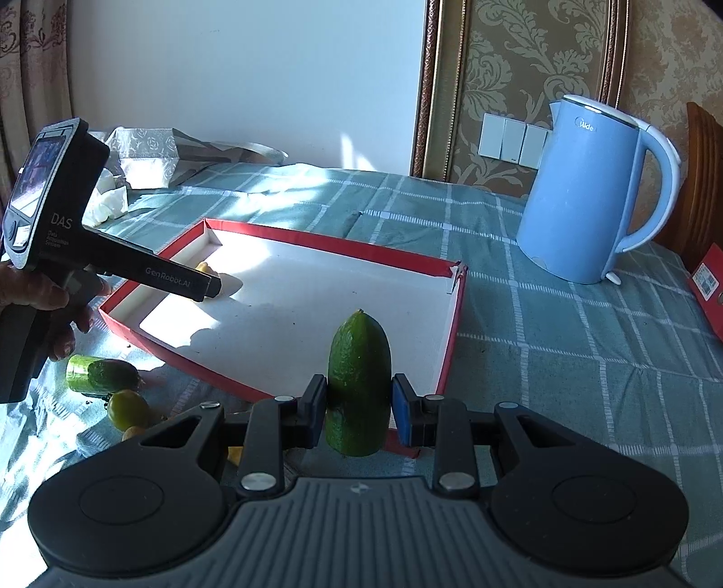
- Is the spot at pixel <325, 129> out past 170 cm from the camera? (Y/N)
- N
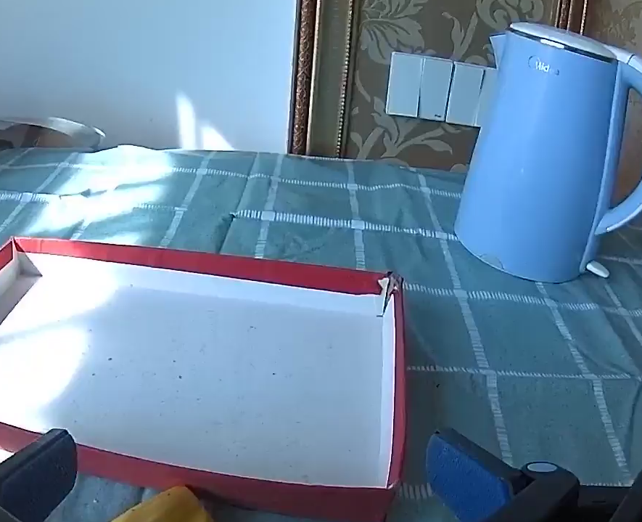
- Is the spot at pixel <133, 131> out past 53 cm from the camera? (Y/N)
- Y
